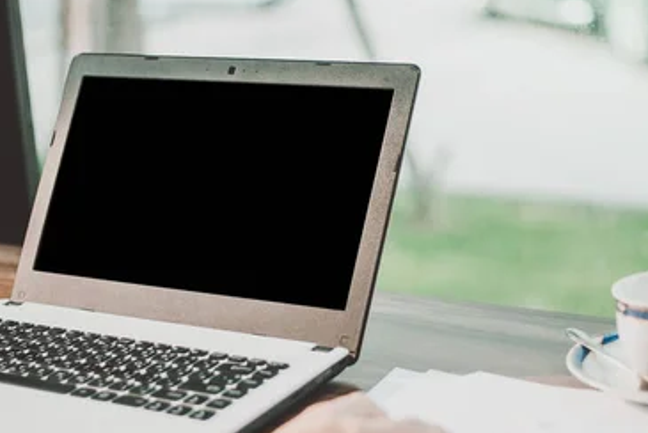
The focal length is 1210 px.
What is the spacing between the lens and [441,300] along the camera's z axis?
1359mm

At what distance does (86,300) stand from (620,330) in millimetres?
560

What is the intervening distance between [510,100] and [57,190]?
128 centimetres

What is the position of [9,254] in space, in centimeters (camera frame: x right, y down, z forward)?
(-43, 5, 165)

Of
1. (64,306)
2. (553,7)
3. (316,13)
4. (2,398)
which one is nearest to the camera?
(2,398)

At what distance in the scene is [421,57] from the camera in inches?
93.3

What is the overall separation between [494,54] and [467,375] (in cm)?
145

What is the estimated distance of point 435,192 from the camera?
2640 mm

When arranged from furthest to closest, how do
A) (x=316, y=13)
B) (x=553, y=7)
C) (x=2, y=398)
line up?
(x=316, y=13)
(x=553, y=7)
(x=2, y=398)

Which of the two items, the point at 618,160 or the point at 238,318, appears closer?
the point at 238,318

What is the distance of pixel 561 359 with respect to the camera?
115 centimetres

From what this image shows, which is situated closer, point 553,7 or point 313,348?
point 313,348

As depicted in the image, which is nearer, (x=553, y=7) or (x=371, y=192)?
(x=371, y=192)

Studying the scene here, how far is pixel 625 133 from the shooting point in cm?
210

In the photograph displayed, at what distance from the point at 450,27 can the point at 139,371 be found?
4.97ft

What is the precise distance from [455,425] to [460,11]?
1.51m

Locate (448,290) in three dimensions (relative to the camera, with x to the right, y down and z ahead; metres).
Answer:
(0.31, 0.18, 3.00)

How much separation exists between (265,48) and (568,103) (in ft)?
1.92

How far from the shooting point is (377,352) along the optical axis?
1.20 meters

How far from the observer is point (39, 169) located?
1813mm

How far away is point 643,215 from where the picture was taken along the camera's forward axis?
7.47ft

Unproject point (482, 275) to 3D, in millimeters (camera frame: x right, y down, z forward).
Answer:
(397, 149, 3029)

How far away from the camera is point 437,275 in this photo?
9.92 feet
